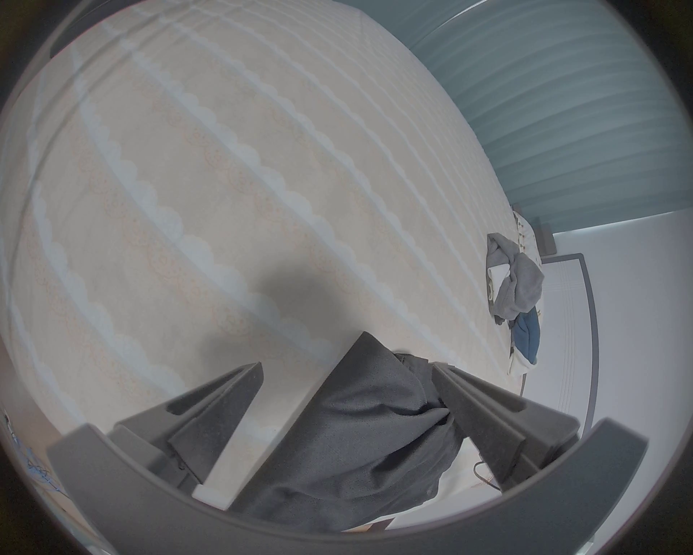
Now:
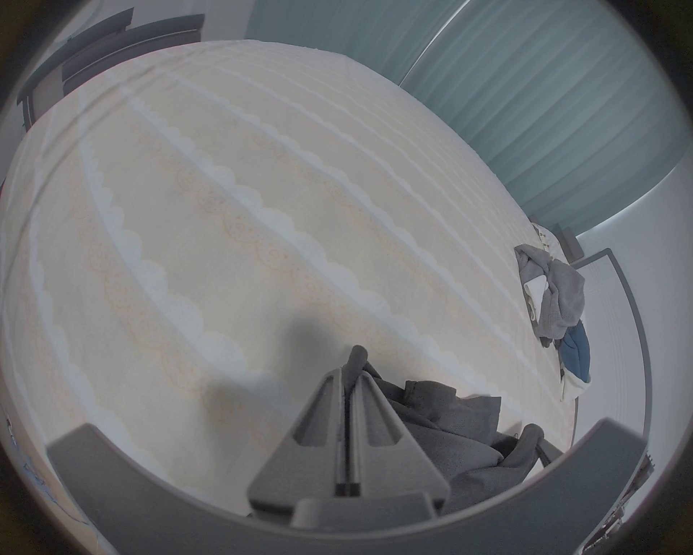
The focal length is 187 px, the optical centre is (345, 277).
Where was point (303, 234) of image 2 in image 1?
[318, 216]
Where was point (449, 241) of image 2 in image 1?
[429, 226]
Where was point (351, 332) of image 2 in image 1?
[348, 293]
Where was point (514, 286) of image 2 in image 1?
[478, 269]
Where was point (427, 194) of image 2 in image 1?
[418, 181]
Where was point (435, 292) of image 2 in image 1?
[410, 267]
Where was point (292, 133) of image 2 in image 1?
[308, 111]
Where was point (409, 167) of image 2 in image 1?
[407, 152]
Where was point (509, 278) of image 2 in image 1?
[475, 261]
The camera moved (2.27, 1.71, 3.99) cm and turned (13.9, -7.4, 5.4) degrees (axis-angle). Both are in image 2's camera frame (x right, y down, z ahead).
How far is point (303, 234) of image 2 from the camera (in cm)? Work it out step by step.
Match in image 1: (318, 216)
Lens distortion: small
Corrected for the turn = (318, 216) rotated by (-13.9, 7.4, -5.4) degrees = (340, 265)
Parallax in x = 340 − 303 = 37 px
Pixels from centre = 340 − 345 = -5 px
Depth = (focal length × move right − pixels from centre × move ahead) ÷ parallax = (187 × 2.27 − (-5) × 3.99) ÷ 37 = (424.49 − (-19.95)) ÷ 37 = 444.44 ÷ 37 = 12.0 cm
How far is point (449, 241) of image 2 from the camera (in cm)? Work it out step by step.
Match in image 1: (429, 226)
Lens distortion: too large to triangulate
Depth by eye ≈ 20.1 cm
